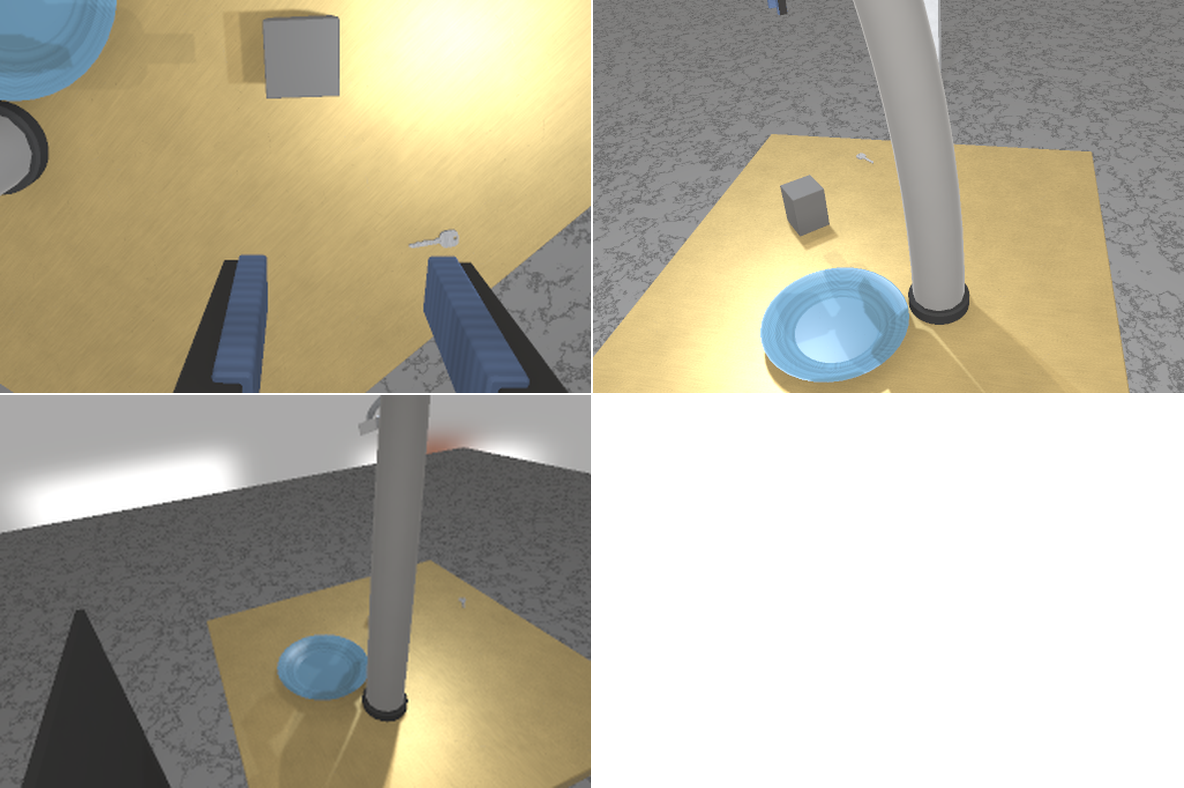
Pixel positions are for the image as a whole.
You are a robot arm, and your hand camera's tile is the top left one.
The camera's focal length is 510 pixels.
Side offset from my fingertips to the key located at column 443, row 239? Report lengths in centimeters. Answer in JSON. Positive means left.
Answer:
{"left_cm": -13.8}
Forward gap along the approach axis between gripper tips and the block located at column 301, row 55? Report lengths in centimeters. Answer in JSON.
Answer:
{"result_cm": 29.8}
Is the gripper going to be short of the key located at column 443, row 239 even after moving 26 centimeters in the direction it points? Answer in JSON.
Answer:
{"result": true}
